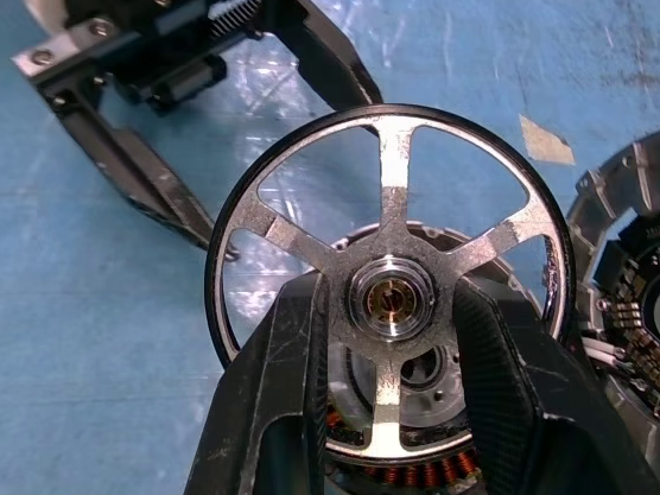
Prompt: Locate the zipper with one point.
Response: No zipper visible

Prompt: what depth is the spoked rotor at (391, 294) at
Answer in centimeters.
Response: 9.8 cm

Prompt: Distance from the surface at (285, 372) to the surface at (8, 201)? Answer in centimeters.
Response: 17.0 cm

